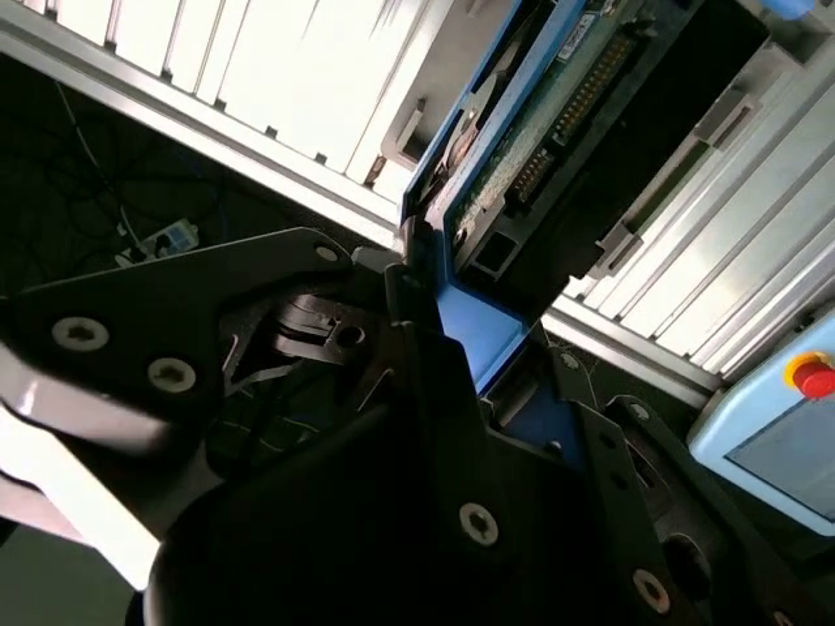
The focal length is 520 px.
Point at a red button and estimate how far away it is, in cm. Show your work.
Location: (813, 377)
Edge pixels: (813, 361), (813, 398)
Size in pixels = 398 − 361 = 37 px
Actual size ≈ 2.9 cm
Depth = focal length × actual size / size in pixels = 520 × 2.9 / 37 = 40.8 cm
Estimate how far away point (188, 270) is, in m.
0.086
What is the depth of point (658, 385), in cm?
47.7
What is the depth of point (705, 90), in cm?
10.3
